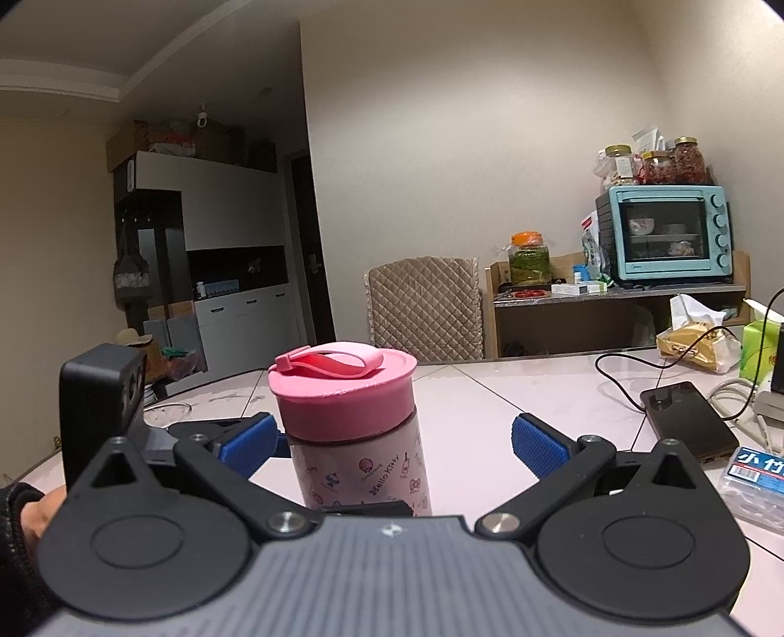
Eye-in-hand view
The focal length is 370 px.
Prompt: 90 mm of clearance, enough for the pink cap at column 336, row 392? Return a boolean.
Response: true

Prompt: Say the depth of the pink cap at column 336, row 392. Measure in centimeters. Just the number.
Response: 17.5

